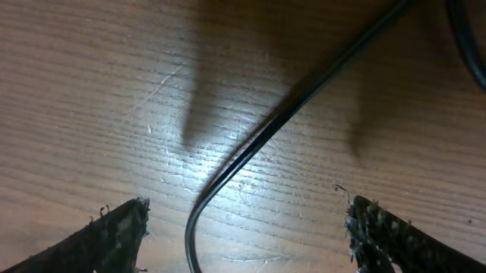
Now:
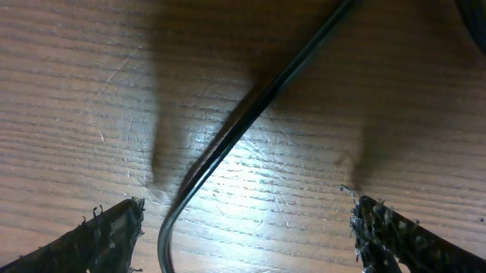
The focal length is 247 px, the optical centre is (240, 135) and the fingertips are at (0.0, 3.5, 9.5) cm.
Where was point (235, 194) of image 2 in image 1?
[258, 186]
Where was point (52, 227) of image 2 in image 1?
[93, 206]
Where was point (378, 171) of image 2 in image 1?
[382, 173]
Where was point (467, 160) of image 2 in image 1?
[460, 168]
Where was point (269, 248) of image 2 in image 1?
[282, 236]
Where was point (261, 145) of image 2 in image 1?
[285, 145]
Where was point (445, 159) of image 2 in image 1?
[441, 166]
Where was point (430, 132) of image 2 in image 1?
[429, 142]
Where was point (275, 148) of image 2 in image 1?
[296, 148]
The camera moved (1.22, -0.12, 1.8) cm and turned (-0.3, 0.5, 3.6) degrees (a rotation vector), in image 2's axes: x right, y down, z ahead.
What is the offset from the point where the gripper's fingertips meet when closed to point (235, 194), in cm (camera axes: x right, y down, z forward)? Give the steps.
In image 1: (258, 186)
Lens distortion: small
With the camera's turn undone = (258, 186) rotated by (0.3, -0.5, -3.6) degrees = (259, 183)
Shift in x = 259 - 235 = 24 px
Pixels from centre = 259 - 240 = 19 px
Depth = (focal length * move right - pixels from centre * move ahead) / shift = (247 * 1.22 - 19 * 1.8) / 24 = (301.34 - 34.2) / 24 = 267.14 / 24 = 11.1 cm
Right of the camera = (x - centre x) * depth / focal length = (235 - 240) * 11.1 / 247 = -0.2 cm
Down from the camera = (y - centre y) * depth / focal length = (194 - 135) * 11.1 / 247 = 2.7 cm
Offset = (right, down, depth) - fingertips = (-0.2, 2.7, 11.1) - (0.0, 3.5, 9.5) = (-0.2, -0.8, 1.6) cm
Between the fingers? no
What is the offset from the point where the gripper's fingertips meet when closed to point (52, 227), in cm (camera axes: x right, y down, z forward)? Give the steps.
In image 1: (93, 206)
Lens distortion: small
With the camera's turn undone = (93, 206) rotated by (0.3, -0.5, -3.6) degrees = (95, 214)
Shift in x = 95 - 52 = 43 px
Pixels from centre = 95 - 240 = -145 px
Depth = (focal length * move right - pixels from centre * move ahead) / shift = (247 * 1.22 - (-145) * 1.8) / 43 = (301.34 - (-261)) / 43 = 562.34 / 43 = 13.1 cm
Right of the camera: about -10.1 cm
Down from the camera: about 5.0 cm
Offset = (right, down, depth) - fingertips = (-10.1, 5.0, 13.1) - (0.0, 3.5, 9.5) = (-10.1, 1.5, 3.6) cm
Between the fingers? no
